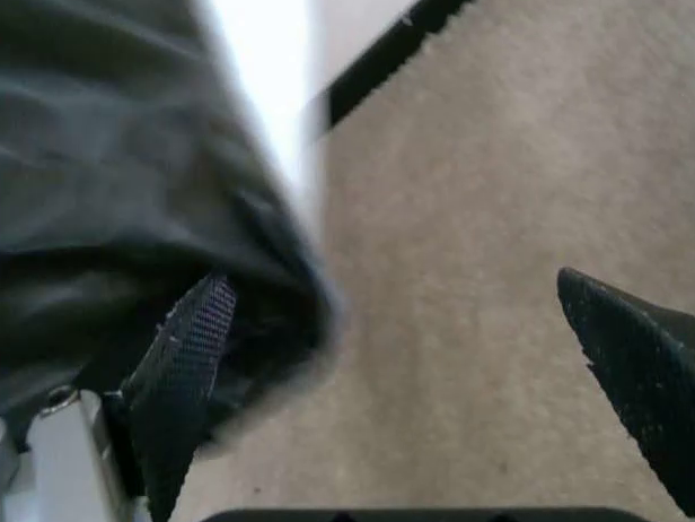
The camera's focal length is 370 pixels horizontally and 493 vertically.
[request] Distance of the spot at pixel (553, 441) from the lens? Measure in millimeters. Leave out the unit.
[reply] 325
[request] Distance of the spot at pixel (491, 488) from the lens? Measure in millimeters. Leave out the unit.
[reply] 345
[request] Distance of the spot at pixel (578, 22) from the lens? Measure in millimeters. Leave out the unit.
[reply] 410
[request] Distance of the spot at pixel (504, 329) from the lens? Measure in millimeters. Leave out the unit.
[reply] 375
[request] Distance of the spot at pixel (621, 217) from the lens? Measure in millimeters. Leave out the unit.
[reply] 338
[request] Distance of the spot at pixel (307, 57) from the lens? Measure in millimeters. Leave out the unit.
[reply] 529
